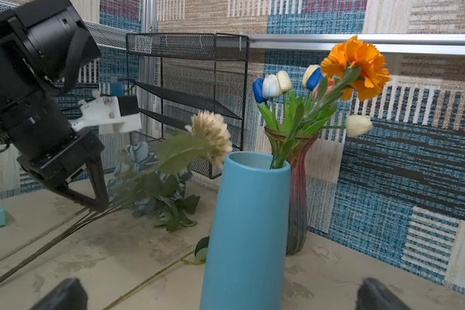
If the blue vase were knocked directly away from the orange flower at [354, 53], would it slide toward the left or right edge of the picture?
Options: left | right
Answer:
left
Suppose the orange flower at [354, 53] gets towed away from the blue vase. Which side of the orange flower at [354, 53] is at the front, left or right?
Options: right | left
Answer:
right
Sliding a ruler held flat across the picture from its top edge downward, which of the blue vase or the orange flower at [354, 53] does the ruler reach first?
Options: the blue vase | the orange flower
Answer:
the orange flower
